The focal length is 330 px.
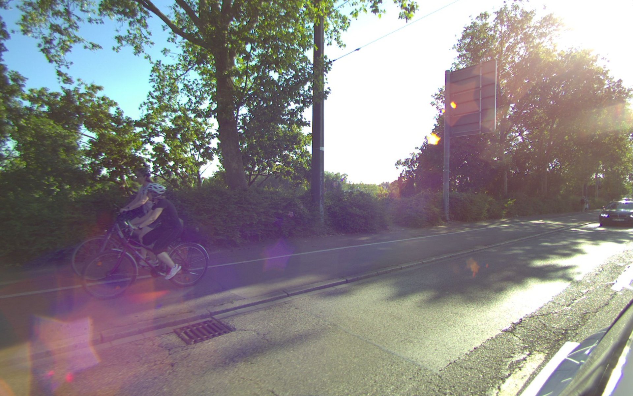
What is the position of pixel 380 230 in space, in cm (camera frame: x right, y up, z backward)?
(259, -133, -1239)

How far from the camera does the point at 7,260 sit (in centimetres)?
597

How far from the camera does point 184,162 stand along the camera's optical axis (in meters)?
12.1

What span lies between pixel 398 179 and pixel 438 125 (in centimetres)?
598

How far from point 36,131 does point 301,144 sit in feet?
37.6

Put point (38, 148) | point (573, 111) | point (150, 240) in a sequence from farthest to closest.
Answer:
point (573, 111) > point (38, 148) > point (150, 240)

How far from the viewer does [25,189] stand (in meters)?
6.79

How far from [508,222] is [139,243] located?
57.5 feet

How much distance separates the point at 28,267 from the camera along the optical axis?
19.1ft

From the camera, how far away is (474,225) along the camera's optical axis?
15.3 m

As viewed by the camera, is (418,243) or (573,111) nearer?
(418,243)

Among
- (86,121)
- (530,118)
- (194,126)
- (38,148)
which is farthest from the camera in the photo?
(530,118)

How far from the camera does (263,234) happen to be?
9.45m

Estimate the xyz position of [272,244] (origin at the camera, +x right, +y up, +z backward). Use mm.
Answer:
(-1049, -1281, -8676)

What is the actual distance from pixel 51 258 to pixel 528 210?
1124 inches

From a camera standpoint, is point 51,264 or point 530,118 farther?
point 530,118

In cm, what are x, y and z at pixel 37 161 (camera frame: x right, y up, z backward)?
(-602, 70, -716)

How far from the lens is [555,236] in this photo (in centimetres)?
1242

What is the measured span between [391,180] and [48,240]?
23.8 m

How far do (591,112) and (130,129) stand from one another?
34.1 m

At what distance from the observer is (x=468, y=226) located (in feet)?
48.6

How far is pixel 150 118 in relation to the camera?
16.8 m
